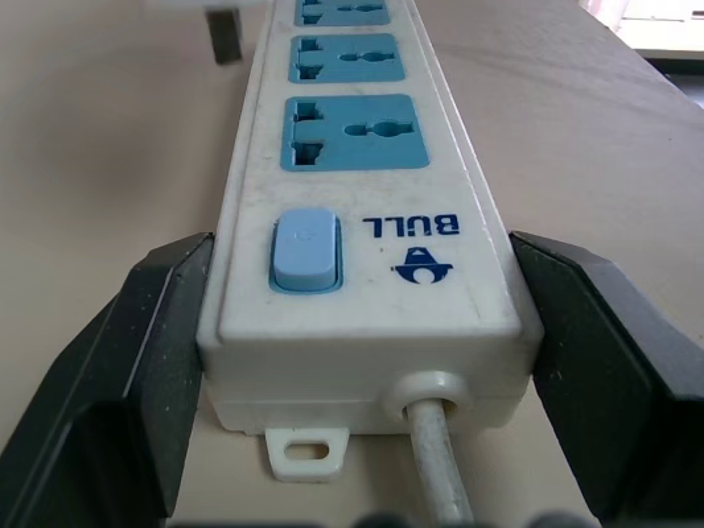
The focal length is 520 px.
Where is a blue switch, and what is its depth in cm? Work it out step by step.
Location: (305, 250)
Edges: (272, 250), (338, 250)
Span in pixels = 338 - 272 = 66 px
Actual span ≈ 1.2 cm
Depth = focal length × actual span / span in pixels = 520 × 1.2 / 66 = 9.5 cm
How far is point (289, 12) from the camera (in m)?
0.188
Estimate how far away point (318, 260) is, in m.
0.089
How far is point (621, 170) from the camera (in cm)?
17.5
